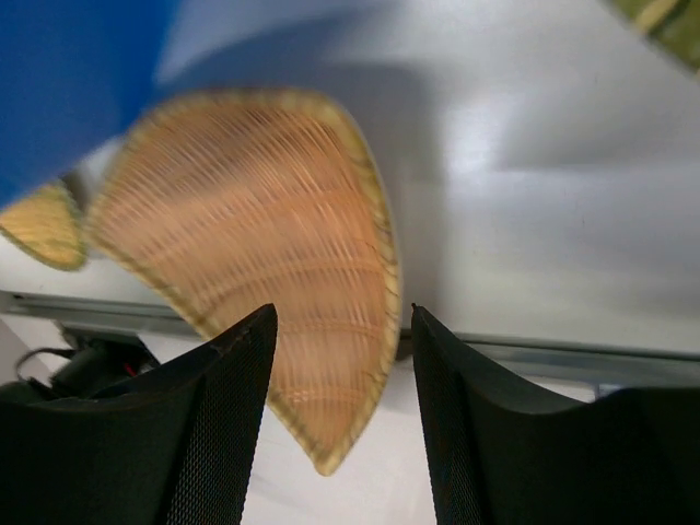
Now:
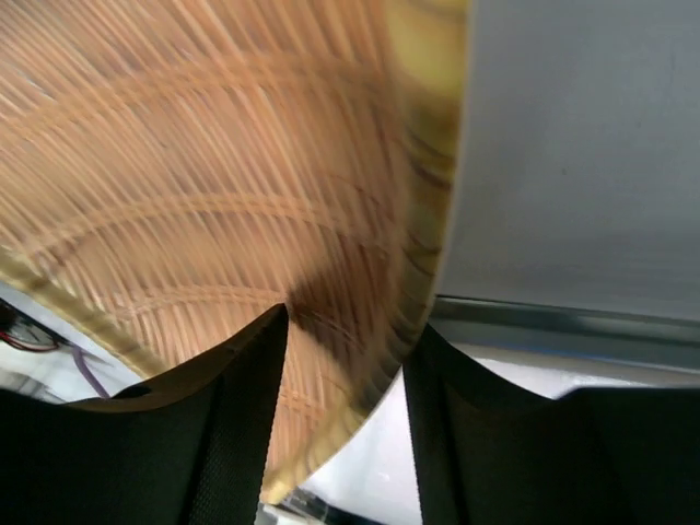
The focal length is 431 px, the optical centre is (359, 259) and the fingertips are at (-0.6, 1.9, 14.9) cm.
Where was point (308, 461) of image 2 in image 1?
[351, 434]
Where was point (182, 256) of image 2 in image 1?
[284, 302]
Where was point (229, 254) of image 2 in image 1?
[311, 298]
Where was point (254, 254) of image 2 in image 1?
[324, 296]
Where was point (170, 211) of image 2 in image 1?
[280, 273]
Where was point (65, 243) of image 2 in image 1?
[219, 295]
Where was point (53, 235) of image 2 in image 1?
[213, 290]
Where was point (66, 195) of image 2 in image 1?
[225, 266]
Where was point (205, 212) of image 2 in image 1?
[299, 272]
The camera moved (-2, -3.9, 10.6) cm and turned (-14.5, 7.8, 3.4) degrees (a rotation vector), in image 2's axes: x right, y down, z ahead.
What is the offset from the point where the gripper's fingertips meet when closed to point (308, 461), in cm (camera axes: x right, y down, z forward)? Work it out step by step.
Match in image 1: (351, 434)
Lens distortion: small
Corrected for the turn = (351, 434) rotated by (14.5, -7.8, -3.4) degrees = (301, 319)
Shift in y = 319 - 461 = -142 px
Pixels from centre = 319 - 259 = 60 px
Depth = (focal length * move down - pixels from centre * move ahead) / shift = (431 * (-3.9) - 60 * 10.6) / (-142) = (-1680.9 - 636) / (-142) = -2316.9 / (-142) = 16.3 cm
Right of the camera = (x - centre x) * depth / focal length = (308 - 359) * 16.3 / 431 = -1.9 cm
Down from the camera = (y - centre y) * depth / focal length = (461 - 259) * 16.3 / 431 = 7.6 cm
From the fingertips = (right, down, depth) - fingertips = (-1.9, 7.6, 16.3) - (-0.6, 1.9, 14.9) = (-1.3, 5.7, 1.4) cm
Between the fingers? no
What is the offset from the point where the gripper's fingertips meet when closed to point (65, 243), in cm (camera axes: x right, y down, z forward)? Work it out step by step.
Match in image 1: (219, 295)
Lens distortion: small
Corrected for the turn = (219, 295) rotated by (14.5, -7.8, -3.4) degrees = (148, 195)
Shift in x = 148 - 65 = 83 px
Pixels from centre = 148 - 359 = -211 px
Depth = (focal length * move right - pixels from centre * move ahead) / shift = (431 * (-2) - (-211) * 10.6) / 83 = (-862 - (-2236.6)) / 83 = 1374.6 / 83 = 16.6 cm
Right of the camera ≈ -11.5 cm
Down from the camera ≈ -0.6 cm
From the fingertips = (right, down, depth) - fingertips = (-11.5, -0.6, 16.6) - (-0.6, 1.9, 14.9) = (-10.9, -2.5, 1.7) cm
Between the fingers? no
